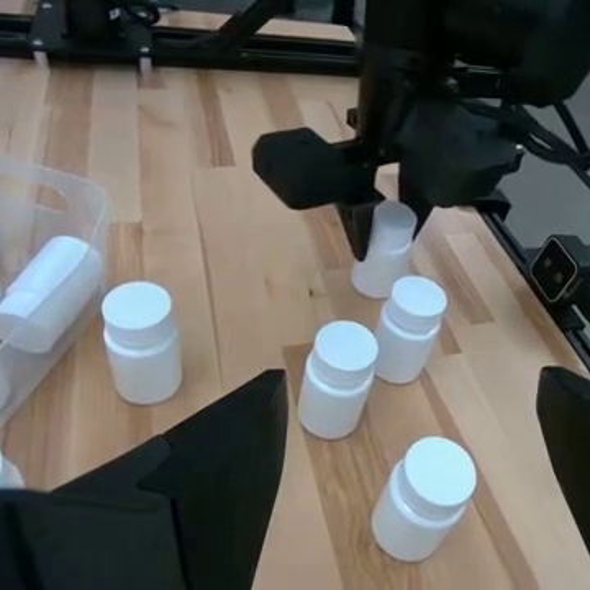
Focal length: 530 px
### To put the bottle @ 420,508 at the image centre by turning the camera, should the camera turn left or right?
right

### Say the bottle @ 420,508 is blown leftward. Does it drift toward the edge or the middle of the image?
the middle

